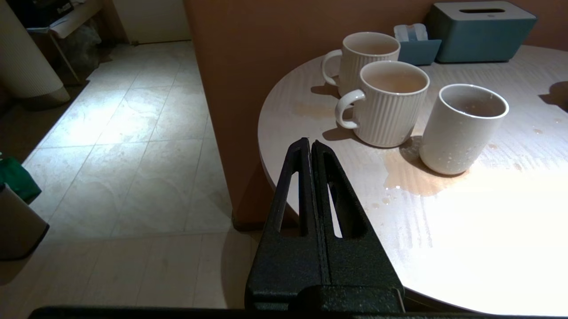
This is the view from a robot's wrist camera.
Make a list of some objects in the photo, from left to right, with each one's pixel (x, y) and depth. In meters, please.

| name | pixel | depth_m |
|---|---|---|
| white cylinder | [25, 71] | 1.620 |
| white ceramic cup | [358, 50] | 0.520 |
| white ceramic cup | [388, 99] | 0.377 |
| white ceramic cup | [463, 118] | 0.328 |
| teal tissue box | [483, 31] | 0.569 |

